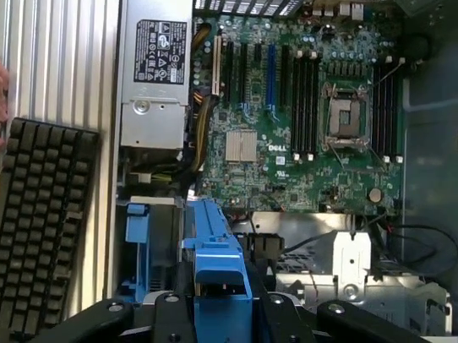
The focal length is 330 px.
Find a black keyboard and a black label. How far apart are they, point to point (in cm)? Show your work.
Black keyboard: at (35, 224), depth: about 45.8 cm
Black label: at (160, 64), depth: about 33.8 cm
Difference in the image plane: about 26.7 cm
Depth difference = 45.8 - 33.8 = 12.0 cm
Straight-line distance = sqrt(difference in the image plane^2 + depth difference^2) = sqrt(26.7^2 + 12.0^2) = 29.3 cm
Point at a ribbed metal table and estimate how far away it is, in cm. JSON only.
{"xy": [89, 39], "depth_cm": 50.6}
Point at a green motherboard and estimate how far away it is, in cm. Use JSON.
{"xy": [301, 106], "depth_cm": 49.4}
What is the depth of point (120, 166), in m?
0.351
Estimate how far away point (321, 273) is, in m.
0.413
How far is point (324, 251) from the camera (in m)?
0.435
